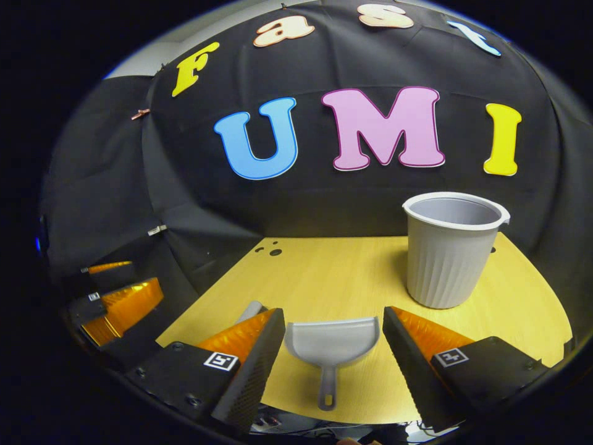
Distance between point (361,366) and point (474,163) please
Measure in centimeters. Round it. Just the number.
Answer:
69
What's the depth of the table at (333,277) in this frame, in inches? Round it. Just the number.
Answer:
22
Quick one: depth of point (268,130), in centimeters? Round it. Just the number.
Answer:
59
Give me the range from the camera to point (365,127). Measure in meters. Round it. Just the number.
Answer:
0.49
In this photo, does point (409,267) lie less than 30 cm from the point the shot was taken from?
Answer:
No
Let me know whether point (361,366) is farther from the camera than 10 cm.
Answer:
Yes
